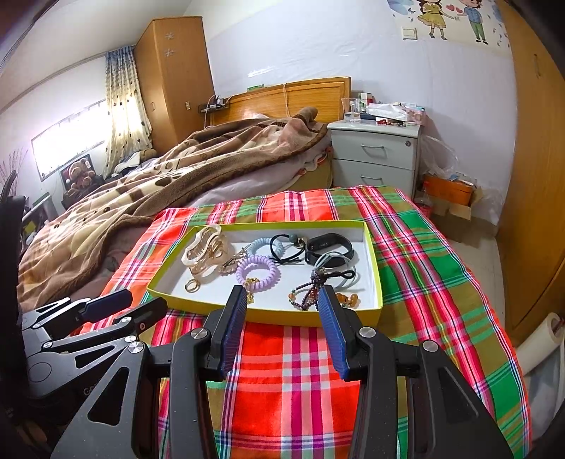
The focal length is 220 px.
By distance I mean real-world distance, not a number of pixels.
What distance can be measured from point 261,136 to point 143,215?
79.1 centimetres

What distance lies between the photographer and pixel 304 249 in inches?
11.58

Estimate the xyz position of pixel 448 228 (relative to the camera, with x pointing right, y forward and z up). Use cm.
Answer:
(91.6, 93.2, 4.6)

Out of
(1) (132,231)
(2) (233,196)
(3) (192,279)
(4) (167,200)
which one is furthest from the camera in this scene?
(2) (233,196)

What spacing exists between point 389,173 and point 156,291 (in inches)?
35.75

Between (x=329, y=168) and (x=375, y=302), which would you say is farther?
(x=329, y=168)

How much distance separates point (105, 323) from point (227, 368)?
11.65 inches

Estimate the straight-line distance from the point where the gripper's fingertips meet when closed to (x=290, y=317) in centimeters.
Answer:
7.7

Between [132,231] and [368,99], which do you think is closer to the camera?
[132,231]

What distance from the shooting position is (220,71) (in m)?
1.64

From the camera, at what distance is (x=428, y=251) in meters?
0.26

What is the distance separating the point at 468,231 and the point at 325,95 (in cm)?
116.6

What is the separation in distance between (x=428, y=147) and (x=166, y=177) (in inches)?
49.98

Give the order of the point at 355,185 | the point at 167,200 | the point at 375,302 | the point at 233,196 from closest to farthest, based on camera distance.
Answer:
the point at 375,302, the point at 167,200, the point at 233,196, the point at 355,185

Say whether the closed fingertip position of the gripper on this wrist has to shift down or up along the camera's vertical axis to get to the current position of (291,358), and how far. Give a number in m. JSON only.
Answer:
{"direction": "down", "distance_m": 0.079}

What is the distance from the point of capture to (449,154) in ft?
2.61

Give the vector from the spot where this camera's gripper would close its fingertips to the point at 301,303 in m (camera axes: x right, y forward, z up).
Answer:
(0.022, 0.104, -0.037)

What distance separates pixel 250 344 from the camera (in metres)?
0.20

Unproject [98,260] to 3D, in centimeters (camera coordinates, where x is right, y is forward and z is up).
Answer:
(-48.6, 42.5, -6.1)

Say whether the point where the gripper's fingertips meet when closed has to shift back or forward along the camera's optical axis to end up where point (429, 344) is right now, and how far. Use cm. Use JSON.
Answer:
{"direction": "back", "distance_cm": 6.6}

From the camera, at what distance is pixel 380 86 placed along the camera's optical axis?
0.96 metres

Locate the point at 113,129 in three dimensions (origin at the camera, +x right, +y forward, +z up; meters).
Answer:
(-1.869, 1.668, 1.201)

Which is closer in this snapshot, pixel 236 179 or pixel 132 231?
pixel 132 231

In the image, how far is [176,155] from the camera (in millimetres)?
1240

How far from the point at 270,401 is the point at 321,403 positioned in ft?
0.15

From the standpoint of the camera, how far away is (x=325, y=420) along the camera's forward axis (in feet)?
0.42

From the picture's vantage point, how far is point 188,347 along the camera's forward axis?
0.222 ft
